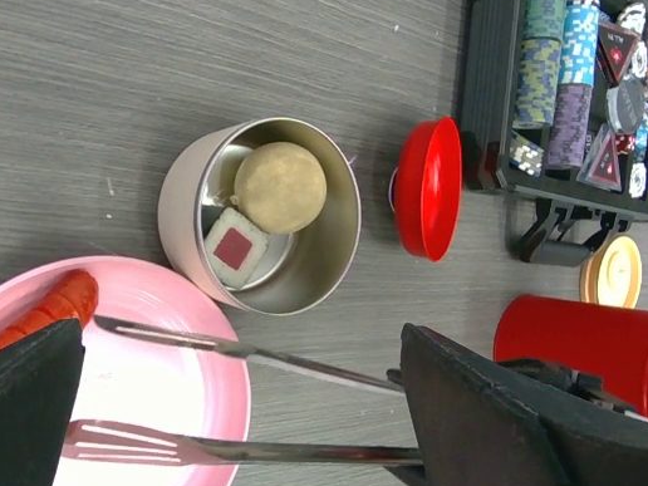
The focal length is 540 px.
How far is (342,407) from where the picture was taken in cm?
44.0

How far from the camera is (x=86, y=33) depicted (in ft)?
0.977

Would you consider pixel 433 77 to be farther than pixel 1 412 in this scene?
Yes

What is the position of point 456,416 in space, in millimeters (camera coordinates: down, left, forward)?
(35, -26, 112)

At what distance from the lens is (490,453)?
0.320 feet

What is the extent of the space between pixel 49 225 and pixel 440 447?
25.3 centimetres

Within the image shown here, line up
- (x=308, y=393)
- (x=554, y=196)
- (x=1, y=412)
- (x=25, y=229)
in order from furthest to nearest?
(x=554, y=196) → (x=308, y=393) → (x=25, y=229) → (x=1, y=412)

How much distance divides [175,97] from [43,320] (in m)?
0.159

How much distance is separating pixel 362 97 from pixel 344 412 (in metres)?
0.251

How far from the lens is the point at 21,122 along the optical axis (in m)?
0.277

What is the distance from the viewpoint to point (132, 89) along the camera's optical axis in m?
0.317

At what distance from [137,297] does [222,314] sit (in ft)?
0.175

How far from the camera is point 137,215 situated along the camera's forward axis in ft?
1.057

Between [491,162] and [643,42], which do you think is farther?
[643,42]

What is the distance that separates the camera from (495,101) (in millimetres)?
474

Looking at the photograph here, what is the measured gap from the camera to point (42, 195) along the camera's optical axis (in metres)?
0.286

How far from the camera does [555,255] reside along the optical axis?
59.1 cm

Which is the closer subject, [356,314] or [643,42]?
[356,314]

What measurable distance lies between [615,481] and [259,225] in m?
0.291

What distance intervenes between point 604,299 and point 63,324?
2.218 ft

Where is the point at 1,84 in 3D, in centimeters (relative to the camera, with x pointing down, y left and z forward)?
(-8.5, 17.1, 27.1)

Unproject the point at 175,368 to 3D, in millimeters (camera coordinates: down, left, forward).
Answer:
(81, 96, 337)

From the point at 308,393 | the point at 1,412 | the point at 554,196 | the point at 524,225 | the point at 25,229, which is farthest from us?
the point at 524,225
